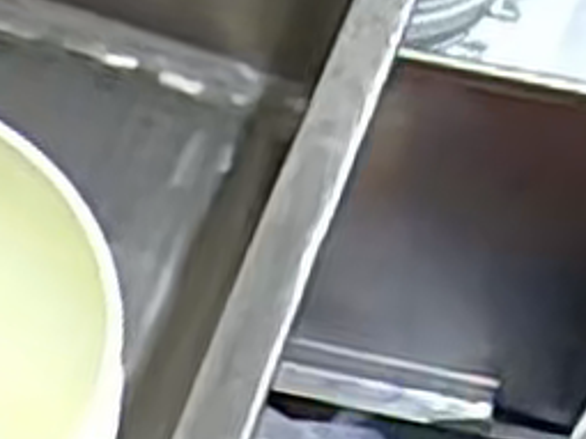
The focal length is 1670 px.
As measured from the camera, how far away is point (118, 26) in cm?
132.3

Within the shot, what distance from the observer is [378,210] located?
155.9 cm

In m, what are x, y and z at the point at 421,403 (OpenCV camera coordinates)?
(0.128, 0.183, 1.682)

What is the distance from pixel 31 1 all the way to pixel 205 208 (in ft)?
0.79

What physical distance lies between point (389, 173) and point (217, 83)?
0.814ft

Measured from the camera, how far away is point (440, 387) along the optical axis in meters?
1.69

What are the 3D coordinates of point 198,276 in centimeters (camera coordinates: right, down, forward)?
(-6.8, 4.2, 121.7)

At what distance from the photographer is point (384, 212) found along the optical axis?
5.116ft

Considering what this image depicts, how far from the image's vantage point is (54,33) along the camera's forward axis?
1.32 metres

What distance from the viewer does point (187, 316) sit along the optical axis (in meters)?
1.20

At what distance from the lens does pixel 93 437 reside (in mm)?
760

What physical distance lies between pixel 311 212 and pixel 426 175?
0.51m

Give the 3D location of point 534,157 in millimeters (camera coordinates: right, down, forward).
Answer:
(202, -52, 1449)

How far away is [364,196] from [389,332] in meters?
0.19

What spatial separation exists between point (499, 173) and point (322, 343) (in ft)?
0.98

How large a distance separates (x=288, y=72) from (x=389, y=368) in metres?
0.46

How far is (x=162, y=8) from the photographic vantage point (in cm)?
134.5

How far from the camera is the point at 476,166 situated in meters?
1.48
